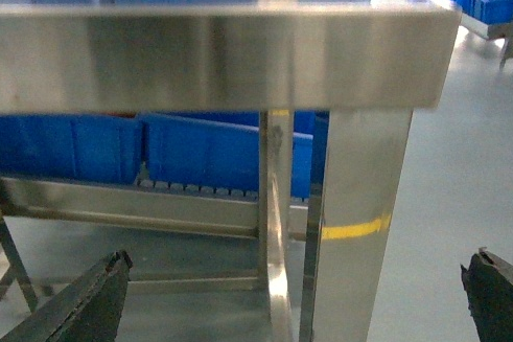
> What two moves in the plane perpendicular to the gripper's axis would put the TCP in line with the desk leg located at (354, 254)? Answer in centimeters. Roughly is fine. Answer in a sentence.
Move the gripper 4 cm right and 9 cm down.
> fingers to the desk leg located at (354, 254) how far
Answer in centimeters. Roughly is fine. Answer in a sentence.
Distance is 14 cm.
